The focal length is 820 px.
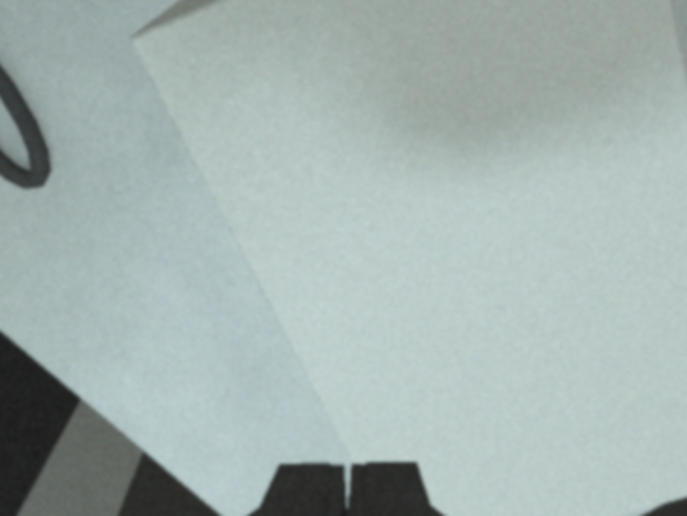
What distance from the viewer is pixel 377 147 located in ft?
0.715

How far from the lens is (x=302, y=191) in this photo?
22.4 cm

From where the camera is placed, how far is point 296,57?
20.9cm

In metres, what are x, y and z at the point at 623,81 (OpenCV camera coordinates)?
(0.071, -0.044, 0.208)

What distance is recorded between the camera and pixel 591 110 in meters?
0.211

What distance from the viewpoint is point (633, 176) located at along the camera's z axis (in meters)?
0.218

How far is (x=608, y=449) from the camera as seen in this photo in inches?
10.13

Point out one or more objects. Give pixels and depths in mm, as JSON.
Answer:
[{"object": "box", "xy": [479, 196], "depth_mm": 222}]

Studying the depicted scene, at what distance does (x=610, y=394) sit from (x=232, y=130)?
0.138 m

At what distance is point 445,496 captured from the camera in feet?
0.880

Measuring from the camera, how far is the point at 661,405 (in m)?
0.249

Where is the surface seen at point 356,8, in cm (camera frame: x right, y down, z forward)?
(0.3, -6.0, 20.4)
